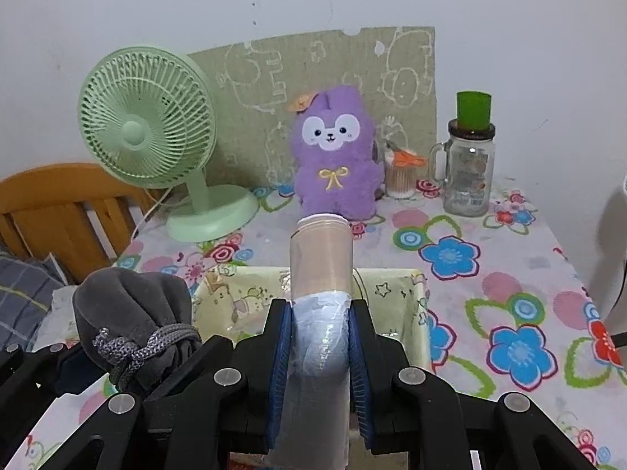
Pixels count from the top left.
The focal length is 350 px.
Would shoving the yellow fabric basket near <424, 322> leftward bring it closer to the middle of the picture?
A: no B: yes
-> B: yes
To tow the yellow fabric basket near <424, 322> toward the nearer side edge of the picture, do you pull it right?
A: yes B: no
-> A: yes
